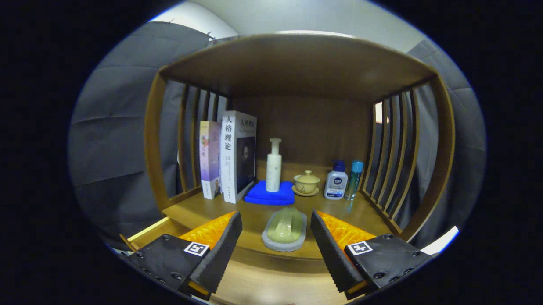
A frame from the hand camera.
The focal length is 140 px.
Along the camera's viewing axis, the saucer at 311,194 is 399 mm out.
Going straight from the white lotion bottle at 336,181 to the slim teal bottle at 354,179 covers 61 mm.
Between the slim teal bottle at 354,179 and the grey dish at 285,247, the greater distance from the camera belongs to the slim teal bottle.
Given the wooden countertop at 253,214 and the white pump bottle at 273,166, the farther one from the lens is the white pump bottle.
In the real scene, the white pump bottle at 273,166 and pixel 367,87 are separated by 360 mm, point to point.
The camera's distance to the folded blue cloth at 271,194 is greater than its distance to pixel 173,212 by 112 mm.
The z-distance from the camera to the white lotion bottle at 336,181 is 370 mm.
